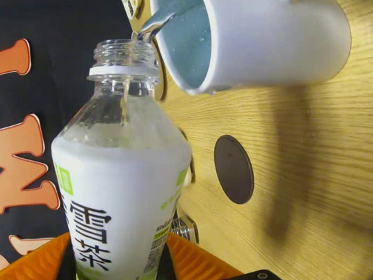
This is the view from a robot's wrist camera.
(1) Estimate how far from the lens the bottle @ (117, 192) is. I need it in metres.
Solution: 0.074 m.
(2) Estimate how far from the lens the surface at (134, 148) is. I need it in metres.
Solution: 0.075 m.
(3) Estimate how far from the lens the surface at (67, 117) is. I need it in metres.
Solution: 0.617 m.
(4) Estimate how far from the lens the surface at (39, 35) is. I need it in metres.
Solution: 0.568 m.
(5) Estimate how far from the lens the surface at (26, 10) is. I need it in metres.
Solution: 0.541 m.
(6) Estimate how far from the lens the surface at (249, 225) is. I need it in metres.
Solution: 0.282 m.
